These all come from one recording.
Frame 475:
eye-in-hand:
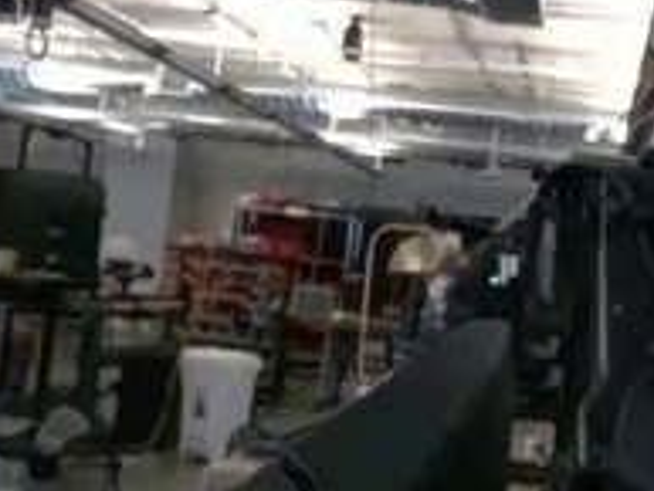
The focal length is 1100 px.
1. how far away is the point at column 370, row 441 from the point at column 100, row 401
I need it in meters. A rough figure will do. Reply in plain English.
approx 5.0 m
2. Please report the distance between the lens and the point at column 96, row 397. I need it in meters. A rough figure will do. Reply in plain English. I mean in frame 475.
The camera is 4.9 m from the point at column 96, row 397.
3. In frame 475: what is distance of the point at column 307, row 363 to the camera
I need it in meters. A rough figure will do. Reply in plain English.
Close to 5.1 m.
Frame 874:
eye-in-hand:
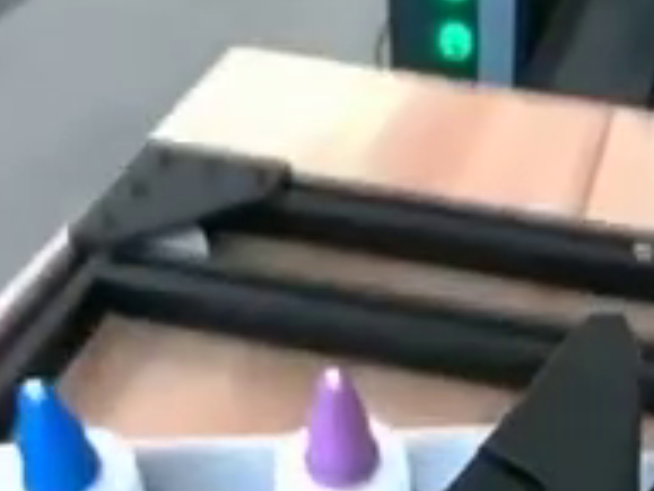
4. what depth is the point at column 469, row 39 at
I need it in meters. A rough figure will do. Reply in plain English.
Somewhere near 1.9 m.
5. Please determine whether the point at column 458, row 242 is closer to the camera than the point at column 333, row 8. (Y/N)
Y
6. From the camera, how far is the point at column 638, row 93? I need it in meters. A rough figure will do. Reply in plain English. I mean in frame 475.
The camera is 4.9 m from the point at column 638, row 93.
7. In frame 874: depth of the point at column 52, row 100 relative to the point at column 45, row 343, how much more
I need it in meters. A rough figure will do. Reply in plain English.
by 1.7 m
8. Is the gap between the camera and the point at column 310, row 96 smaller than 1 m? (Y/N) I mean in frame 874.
Y
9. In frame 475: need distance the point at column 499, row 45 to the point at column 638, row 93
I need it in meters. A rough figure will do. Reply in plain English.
About 0.7 m apart.
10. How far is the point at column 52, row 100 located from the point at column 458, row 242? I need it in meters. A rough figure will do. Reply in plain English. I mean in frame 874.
Roughly 1.8 m in a straight line.
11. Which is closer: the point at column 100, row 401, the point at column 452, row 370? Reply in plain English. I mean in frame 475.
That's the point at column 452, row 370.
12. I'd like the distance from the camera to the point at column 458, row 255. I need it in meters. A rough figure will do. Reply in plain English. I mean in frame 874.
0.4 m or so.
